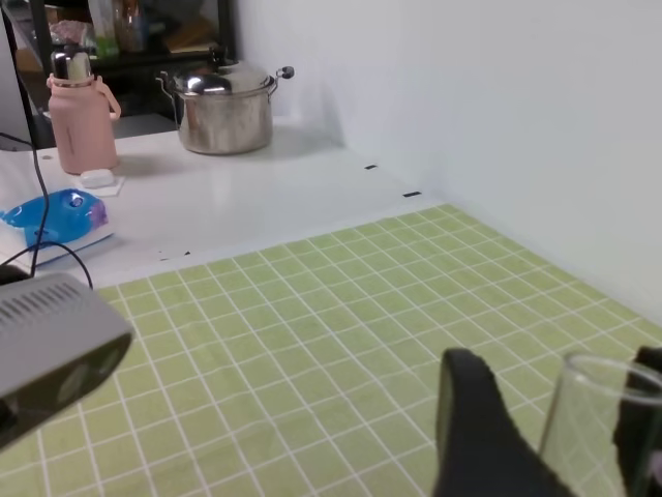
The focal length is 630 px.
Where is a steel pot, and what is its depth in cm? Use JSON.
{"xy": [221, 104], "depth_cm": 123.2}
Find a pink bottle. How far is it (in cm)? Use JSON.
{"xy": [81, 118], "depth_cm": 114.9}
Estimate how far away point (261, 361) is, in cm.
67.6
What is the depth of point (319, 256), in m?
0.884
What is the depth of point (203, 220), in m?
1.004
